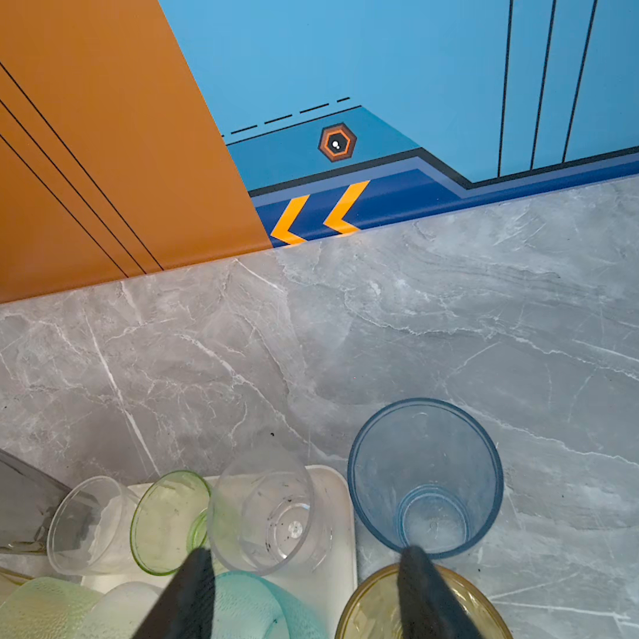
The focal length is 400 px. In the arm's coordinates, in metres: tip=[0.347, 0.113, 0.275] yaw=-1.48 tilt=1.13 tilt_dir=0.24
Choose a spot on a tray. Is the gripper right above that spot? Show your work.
Tray: pixel (323, 588)
Going straight down, the gripper lands at: (389, 610)
Gap right in the image ≈ -0.072 m
Gap up in the image ≈ 0.026 m
Image right, in the arm's axes = (cos(yaw), sin(yaw)) = (cos(-1.48), sin(-1.48)) = (0.091, -0.996)
Image up, in the arm's axes = (-sin(yaw), cos(yaw)) = (0.996, 0.091)
Move = gap right * image right + gap up * image up = -0.072 * (0.091, -0.996) + 0.026 * (0.996, 0.091) = (0.019, 0.074) m
Goal = tip + move = (0.347, 0.113) + (0.019, 0.074) = (0.366, 0.187) m
Distance to move = sqrt(0.019^2 + 0.074^2) = 0.076 m
Lined up (within 0.02 m)? 0.076 >= 0.02, so no
